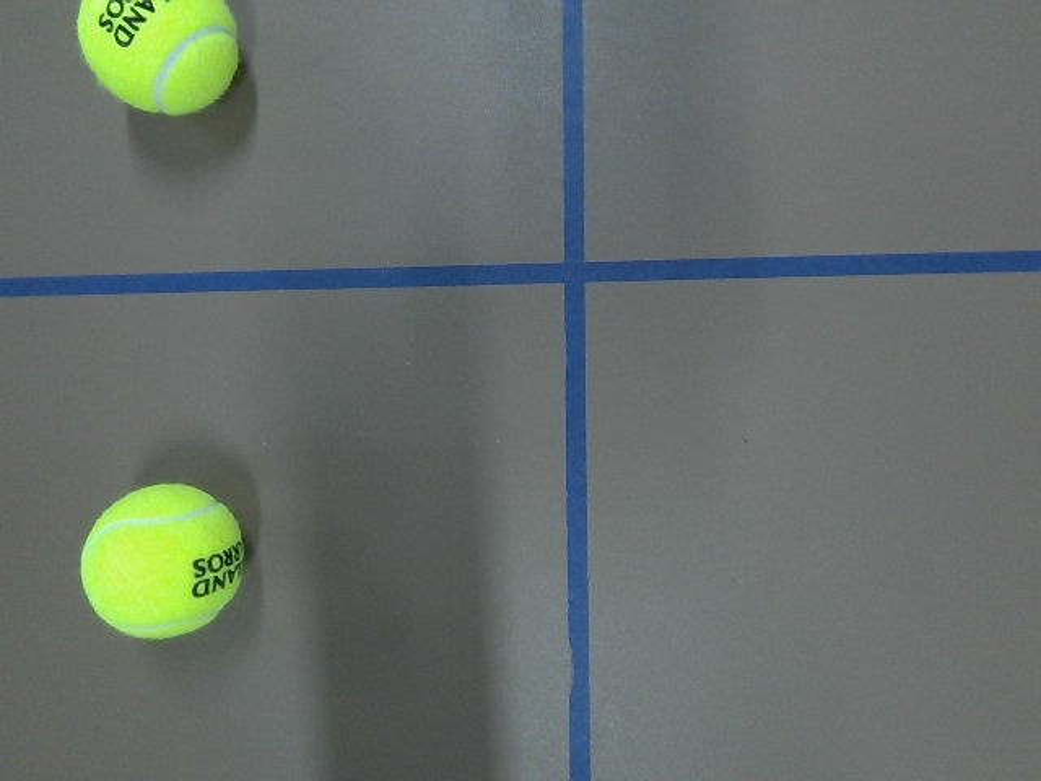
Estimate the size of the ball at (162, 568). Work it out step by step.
Actual size ≈ 6.6 cm
Edges: (162, 485), (162, 637)
Size in pixels = 637 - 485 = 152 px
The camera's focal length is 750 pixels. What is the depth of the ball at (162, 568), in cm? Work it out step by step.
Distance = focal length * actual size / size in pixels = 750 * 6.6 / 152 = 32.6 cm
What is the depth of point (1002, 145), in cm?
36.2
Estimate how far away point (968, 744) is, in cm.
35.7
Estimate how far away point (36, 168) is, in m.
0.39
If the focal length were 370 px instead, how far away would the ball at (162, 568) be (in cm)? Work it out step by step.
Distance = focal length * actual size / size in pixels = 370 * 6.6 / 152 = 16.1 cm
